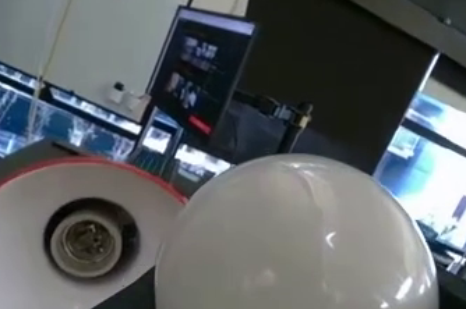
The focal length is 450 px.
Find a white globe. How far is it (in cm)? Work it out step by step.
Location: (297, 291)
Edges: (156, 298), (437, 298)
Apparent span = 437 − 156 = 281 px
True span ≈ 5.3 cm
Depth = focal length × true span / apparent span = 450 × 5.3 / 281 = 8.5 cm
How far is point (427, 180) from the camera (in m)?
3.92
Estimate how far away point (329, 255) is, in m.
0.08
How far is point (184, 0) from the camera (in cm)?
278.9
